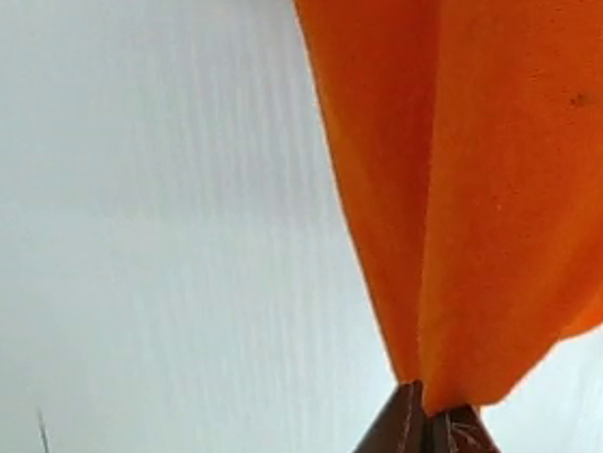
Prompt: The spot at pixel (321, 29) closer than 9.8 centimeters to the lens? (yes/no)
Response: No.

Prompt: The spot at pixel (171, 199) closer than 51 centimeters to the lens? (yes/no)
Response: Yes.

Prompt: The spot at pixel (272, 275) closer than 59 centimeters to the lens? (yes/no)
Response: Yes.

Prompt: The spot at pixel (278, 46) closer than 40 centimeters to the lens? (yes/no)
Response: Yes.

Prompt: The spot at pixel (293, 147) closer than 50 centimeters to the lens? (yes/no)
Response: Yes.

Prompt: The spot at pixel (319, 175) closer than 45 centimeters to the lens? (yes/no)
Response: Yes.

